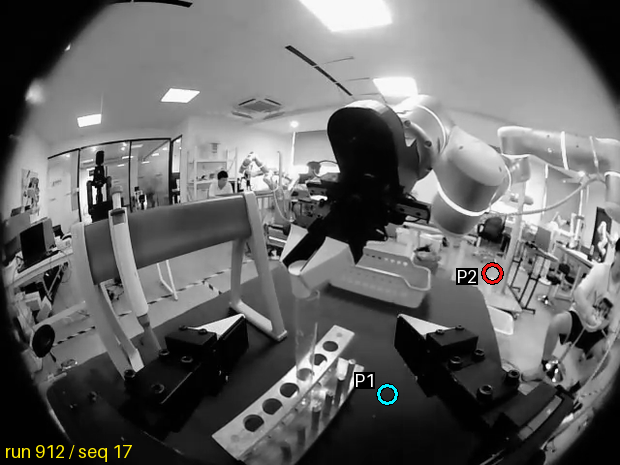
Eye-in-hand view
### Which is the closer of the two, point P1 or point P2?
point P1

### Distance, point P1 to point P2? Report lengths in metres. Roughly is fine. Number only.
3.5

